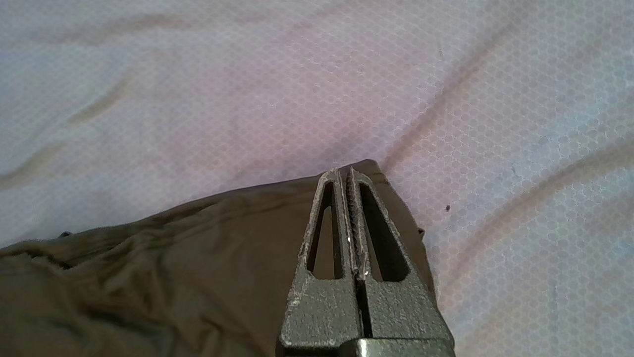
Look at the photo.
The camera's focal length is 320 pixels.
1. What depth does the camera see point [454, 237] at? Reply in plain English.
Roughly 26.3cm.
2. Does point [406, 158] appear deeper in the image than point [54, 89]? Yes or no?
No
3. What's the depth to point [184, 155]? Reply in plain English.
About 30.0cm from the camera.
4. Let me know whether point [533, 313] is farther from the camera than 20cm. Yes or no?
Yes
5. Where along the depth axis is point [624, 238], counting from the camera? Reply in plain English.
Roughly 24.9cm from the viewpoint.
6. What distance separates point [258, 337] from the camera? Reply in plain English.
Somewhere near 26.3cm.
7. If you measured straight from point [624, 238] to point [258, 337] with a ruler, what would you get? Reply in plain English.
Somewhere around 30.5cm.
